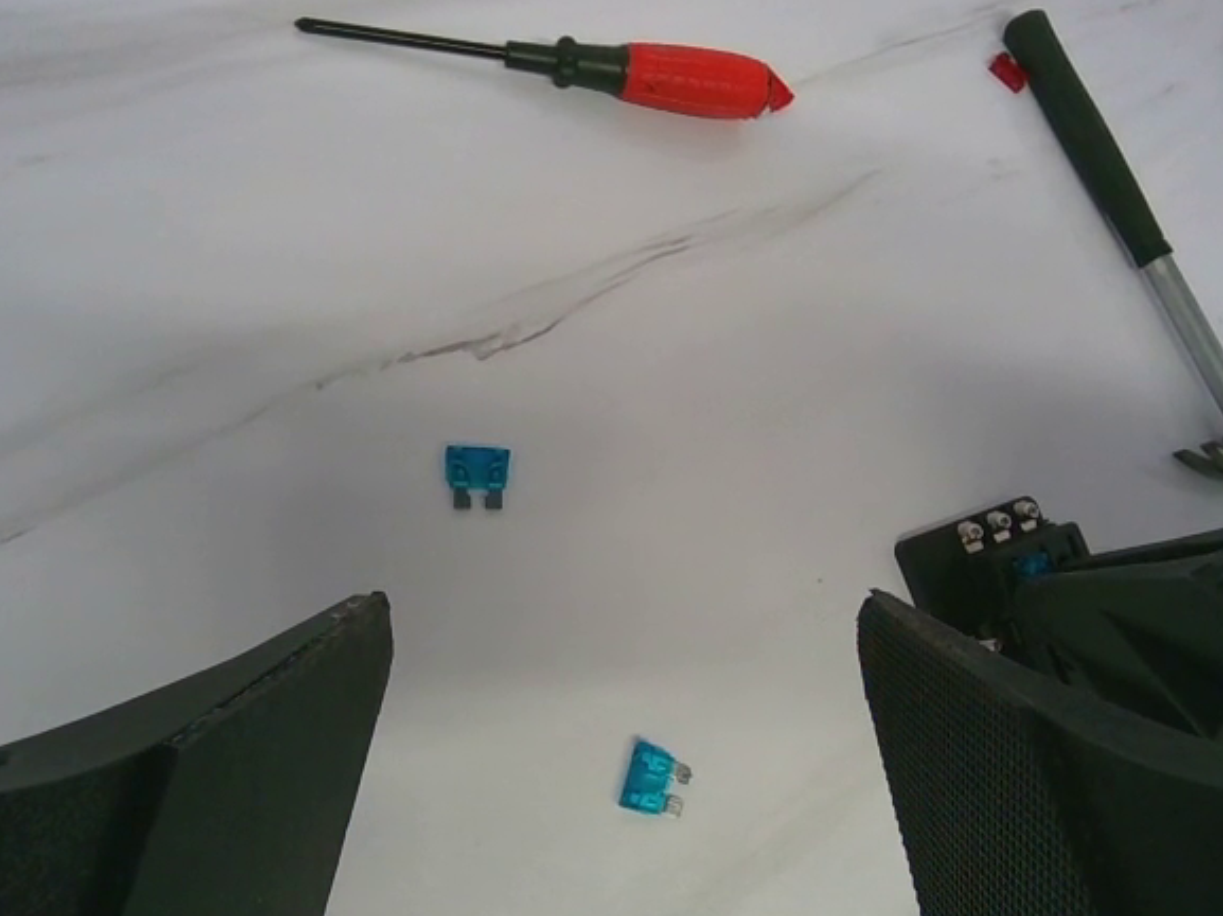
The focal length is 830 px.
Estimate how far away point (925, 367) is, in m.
0.322
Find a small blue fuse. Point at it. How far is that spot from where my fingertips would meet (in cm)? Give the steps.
Where the fingertips would meet: at (588, 604), depth: about 15.0 cm
Small blue fuse: at (653, 766), depth: about 23.9 cm
Forward = object depth - fingertip depth = 23.9 - 15.0 = 8.9 cm
Right of the fingertips: about 1.5 cm
Down from the fingertips: about 5.8 cm
Total distance = sqrt(forward^2 + right^2 + down^2) = sqrt(8.9^2 + 1.5^2 + 5.8^2) = 10.7 cm
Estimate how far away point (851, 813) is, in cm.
26.0
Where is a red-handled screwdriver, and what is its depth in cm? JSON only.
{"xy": [672, 77], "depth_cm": 29.5}
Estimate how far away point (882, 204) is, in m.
0.339
